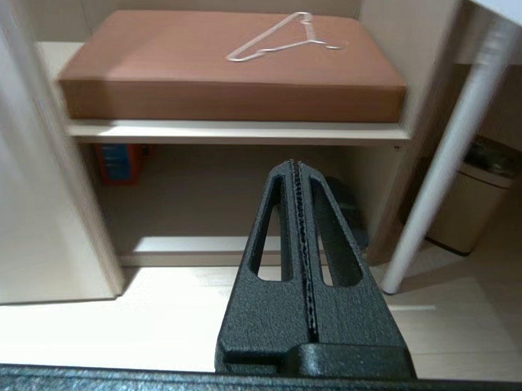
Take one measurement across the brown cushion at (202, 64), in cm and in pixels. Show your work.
True size ≈ 67.9 cm
Endpoints: (67, 63), (393, 67)
Size in the image = √((393 − 67)² + (67 − 63)²) = 326 px
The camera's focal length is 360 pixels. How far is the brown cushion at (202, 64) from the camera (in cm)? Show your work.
Distance = focal length × true size ÷ size in the image = 360 × 67.9 ÷ 326 = 75.0 cm
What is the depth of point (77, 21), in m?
1.03
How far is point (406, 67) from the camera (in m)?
0.74
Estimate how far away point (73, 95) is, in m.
0.70
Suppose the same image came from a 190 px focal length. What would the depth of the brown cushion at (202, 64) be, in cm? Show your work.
Distance = focal length × true size ÷ size in the image = 190 × 67.9 ÷ 326 = 39.6 cm
